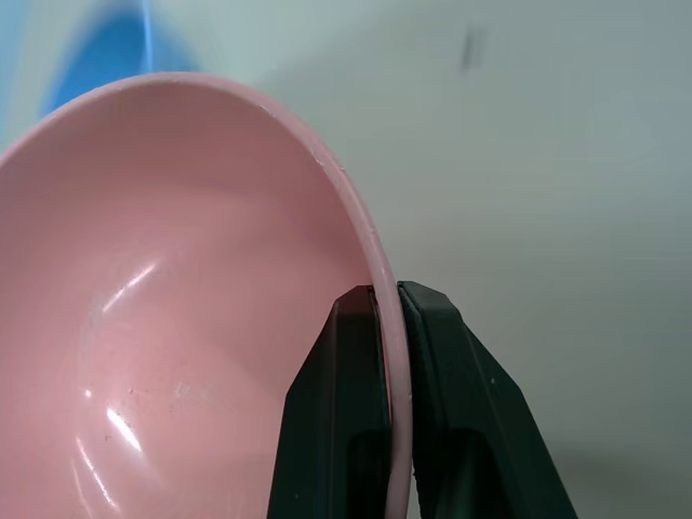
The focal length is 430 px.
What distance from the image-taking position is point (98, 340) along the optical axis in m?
0.148

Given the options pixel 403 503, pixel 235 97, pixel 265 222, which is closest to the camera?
pixel 403 503

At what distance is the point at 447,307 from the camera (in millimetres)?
73

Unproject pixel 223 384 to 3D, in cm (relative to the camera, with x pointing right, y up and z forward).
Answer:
(-3.8, -3.8, 13.1)

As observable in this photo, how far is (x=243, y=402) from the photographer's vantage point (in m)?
0.129

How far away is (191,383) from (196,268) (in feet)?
0.120

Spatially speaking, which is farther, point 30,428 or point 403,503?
point 30,428

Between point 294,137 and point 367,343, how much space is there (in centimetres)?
4.7

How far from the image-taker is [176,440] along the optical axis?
13.5 cm

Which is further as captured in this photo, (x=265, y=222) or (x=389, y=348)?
(x=265, y=222)

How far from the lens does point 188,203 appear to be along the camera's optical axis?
0.431ft

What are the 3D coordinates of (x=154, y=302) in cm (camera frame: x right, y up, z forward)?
(-6.5, -1.4, 14.4)

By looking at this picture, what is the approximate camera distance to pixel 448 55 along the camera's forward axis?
0.158m

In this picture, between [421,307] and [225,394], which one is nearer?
[421,307]

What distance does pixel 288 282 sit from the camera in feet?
0.402

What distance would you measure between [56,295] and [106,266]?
0.065 ft

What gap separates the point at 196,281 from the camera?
0.451 ft

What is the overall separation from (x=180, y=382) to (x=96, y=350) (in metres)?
0.036

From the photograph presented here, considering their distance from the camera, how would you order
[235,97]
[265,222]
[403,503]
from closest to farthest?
[403,503], [235,97], [265,222]

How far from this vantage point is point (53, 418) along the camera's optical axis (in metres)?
0.144

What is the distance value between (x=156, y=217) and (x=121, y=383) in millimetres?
58

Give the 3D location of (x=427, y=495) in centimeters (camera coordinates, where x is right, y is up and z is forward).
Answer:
(1.2, -3.6, 6.4)
